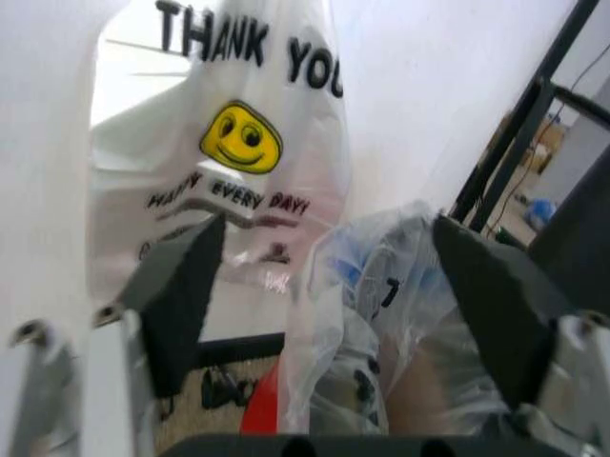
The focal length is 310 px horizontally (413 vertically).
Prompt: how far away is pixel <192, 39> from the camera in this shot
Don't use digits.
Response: Two hundred seventy-six millimetres.

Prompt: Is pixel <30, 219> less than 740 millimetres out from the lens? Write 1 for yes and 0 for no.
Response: 1

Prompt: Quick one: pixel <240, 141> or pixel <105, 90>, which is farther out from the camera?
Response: Pixel <240, 141>.

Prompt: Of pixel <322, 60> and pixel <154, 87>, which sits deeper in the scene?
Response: Pixel <322, 60>.

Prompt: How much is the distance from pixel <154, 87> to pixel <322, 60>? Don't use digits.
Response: One hundred seventy-three millimetres.

